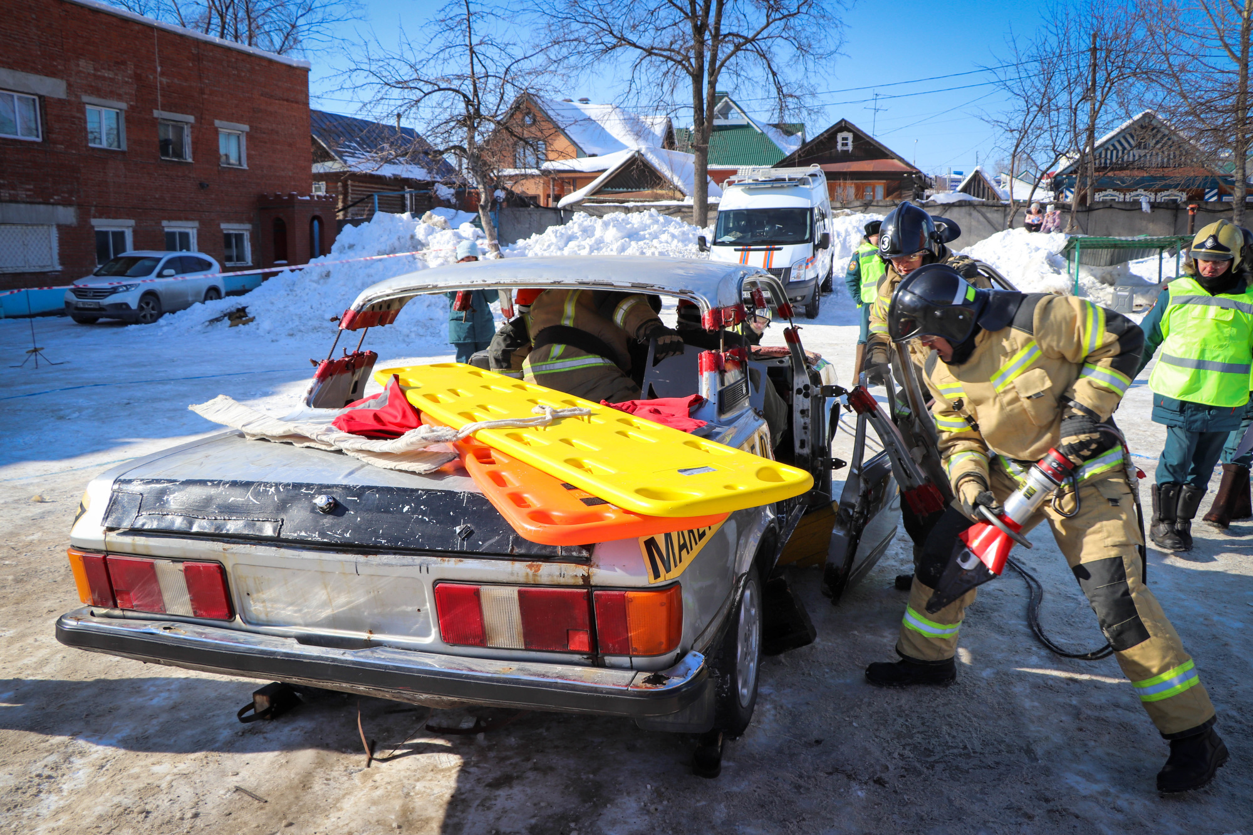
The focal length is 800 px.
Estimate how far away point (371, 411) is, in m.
2.938
